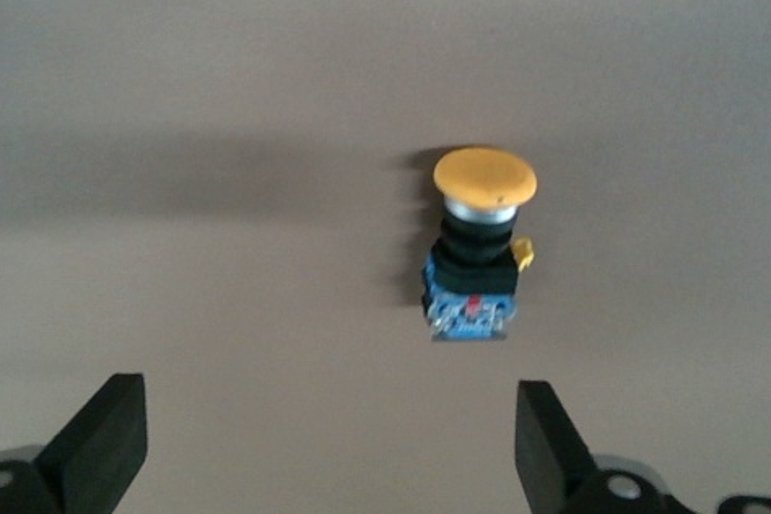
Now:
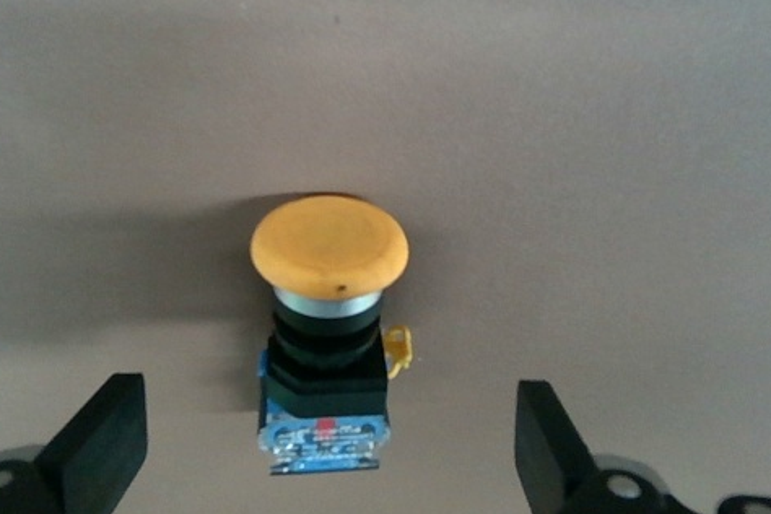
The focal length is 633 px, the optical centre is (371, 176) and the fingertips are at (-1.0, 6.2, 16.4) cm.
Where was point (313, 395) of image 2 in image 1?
[467, 279]
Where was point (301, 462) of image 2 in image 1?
[454, 332]
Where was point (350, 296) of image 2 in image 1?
[499, 208]
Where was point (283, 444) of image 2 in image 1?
[444, 317]
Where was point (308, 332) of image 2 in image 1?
[466, 233]
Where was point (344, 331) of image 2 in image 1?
[491, 234]
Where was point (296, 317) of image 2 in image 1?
[458, 222]
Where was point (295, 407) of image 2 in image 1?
[454, 287]
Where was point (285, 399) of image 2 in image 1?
[447, 282]
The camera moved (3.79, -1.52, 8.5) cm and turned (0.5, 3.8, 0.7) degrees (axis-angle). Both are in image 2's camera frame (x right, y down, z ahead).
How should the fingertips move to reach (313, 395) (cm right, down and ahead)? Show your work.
Match in image 1: (467, 279)
Lens distortion: small
Without the rotation = (467, 279) rotated by (-0.5, -3.8, -0.7) degrees = (426, 283)
Disparity in x = 426 − 313 = 113 px
Pixels from centre = 426 − 371 = 55 px
Depth = (focal length × move right − pixels from centre × move ahead) ÷ disparity = (633 × 3.79 − 55 × 8.5) ÷ 113 = (2399.07 − 467.5) ÷ 113 = 1931.57 ÷ 113 = 17.1 cm
Right of the camera = (x − centre x) × depth ÷ focal length = (313 − 371) × 17.1 ÷ 633 = -1.6 cm
Down from the camera = (y − centre y) × depth ÷ focal length = (395 − 176) × 17.1 ÷ 633 = 5.9 cm
Offset = (right, down, depth) − fingertips = (-1.6, 5.9, 17.1) − (-1.0, 6.2, 16.4) = (-0.6, -0.3, 0.7) cm
Is that point where the fingertips would close? maybe
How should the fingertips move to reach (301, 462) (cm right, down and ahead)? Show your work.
Match in image 1: (454, 332)
Lens distortion: small
Without the rotation = (454, 332) rotated by (-0.5, -3.8, -0.7) degrees = (414, 336)
Disparity in y = 336 − 462 = -126 px
Pixels from centre = 336 − 176 = 160 px
Depth = (focal length × move down − pixels from centre × move ahead) ÷ disparity = (633 × (-1.52) − 160 × 8.5) ÷ (-126) = (-962.16 − 1360) ÷ (-126) = -2322.16 ÷ (-126) = 18.4 cm
Right of the camera = (x − centre x) × depth ÷ focal length = (301 − 371) × 18.4 ÷ 633 = -2.0 cm
Down from the camera = (y − centre y) × depth ÷ focal length = (462 − 176) × 18.4 ÷ 633 = 8.3 cm
Offset = (right, down, depth) − fingertips = (-2.0, 8.3, 18.4) − (-1.0, 6.2, 16.4) = (-1.0, 2.1, 2.0) cm
Is that point where the fingertips would close? no
